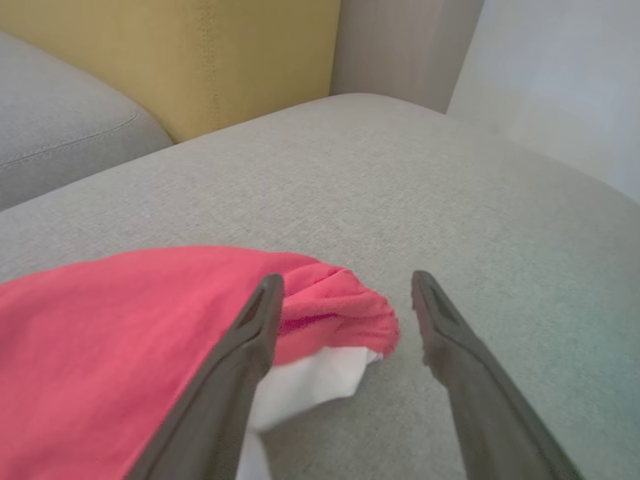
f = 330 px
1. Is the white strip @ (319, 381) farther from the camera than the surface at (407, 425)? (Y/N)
N
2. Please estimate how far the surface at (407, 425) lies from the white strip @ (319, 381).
5.8 cm
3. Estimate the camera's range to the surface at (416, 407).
15.9 cm
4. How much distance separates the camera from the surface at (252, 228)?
24.5 cm
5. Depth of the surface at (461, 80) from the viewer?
72.9 cm
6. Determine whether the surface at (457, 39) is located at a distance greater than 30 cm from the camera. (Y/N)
Y
